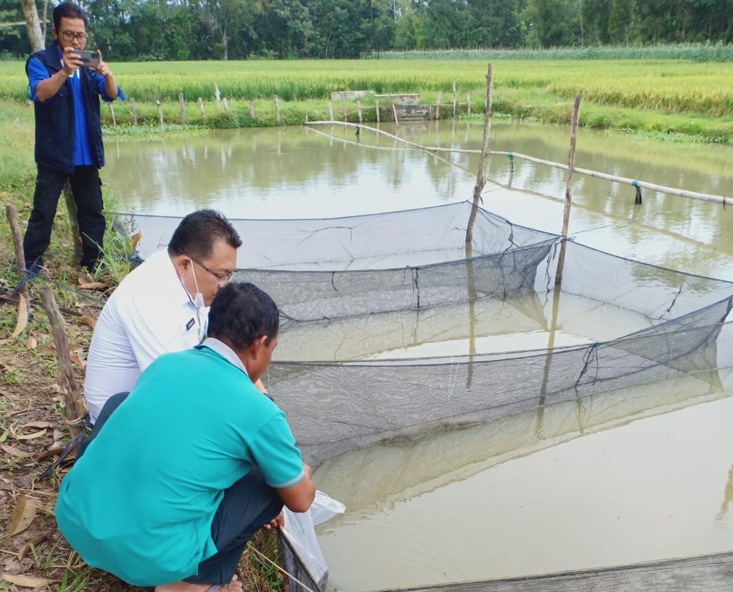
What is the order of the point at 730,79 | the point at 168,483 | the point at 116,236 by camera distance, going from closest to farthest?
the point at 168,483 → the point at 116,236 → the point at 730,79

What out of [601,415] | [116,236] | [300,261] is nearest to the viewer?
[601,415]

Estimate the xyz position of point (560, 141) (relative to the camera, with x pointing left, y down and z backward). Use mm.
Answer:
(-3675, -2931, -11258)

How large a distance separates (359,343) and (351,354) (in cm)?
14

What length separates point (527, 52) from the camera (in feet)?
109

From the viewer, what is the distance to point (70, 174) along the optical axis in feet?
10.1

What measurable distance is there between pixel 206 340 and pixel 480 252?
13.7 feet

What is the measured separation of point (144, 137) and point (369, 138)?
4539 millimetres

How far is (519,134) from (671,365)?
998 cm

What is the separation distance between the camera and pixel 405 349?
3779 millimetres

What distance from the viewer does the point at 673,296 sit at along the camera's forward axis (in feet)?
12.9

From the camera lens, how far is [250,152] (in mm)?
10375

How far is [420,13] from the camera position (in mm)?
47938

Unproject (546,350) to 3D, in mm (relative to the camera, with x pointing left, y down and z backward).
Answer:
(-963, 291, -3170)

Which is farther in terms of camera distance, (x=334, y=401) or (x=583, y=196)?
(x=583, y=196)

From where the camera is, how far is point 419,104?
47.8 feet

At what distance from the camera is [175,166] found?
30.0 ft

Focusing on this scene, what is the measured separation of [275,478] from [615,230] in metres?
5.59

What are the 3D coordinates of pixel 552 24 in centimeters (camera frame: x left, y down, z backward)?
(-1266, -1849, -4031)

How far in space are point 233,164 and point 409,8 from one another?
48.4 metres

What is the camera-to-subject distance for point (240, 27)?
122 ft

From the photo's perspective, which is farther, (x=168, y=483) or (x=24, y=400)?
(x=24, y=400)

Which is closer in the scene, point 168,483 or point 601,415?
point 168,483
